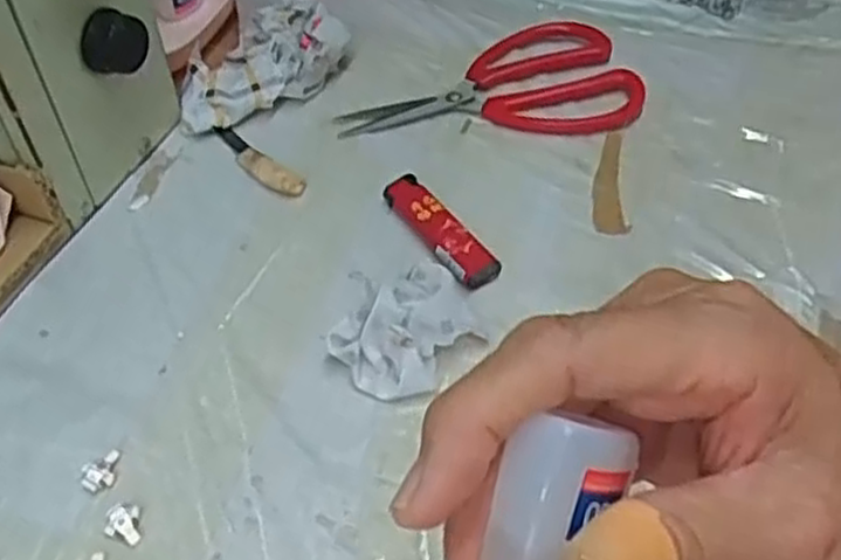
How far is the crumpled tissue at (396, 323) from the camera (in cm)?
37.1
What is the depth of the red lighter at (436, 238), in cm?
41.0
